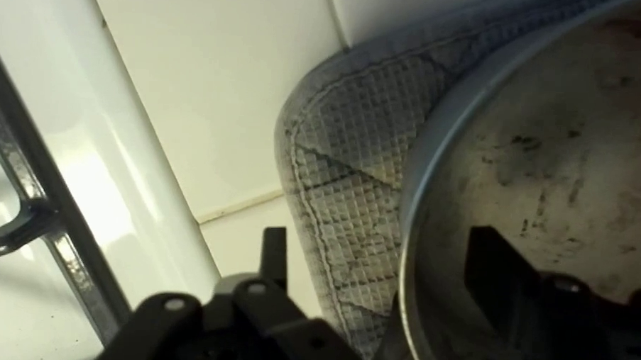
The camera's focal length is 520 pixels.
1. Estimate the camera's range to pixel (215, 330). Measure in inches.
4.4 in.
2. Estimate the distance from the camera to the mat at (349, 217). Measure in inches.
8.5 in.
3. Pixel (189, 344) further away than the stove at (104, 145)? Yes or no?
No.
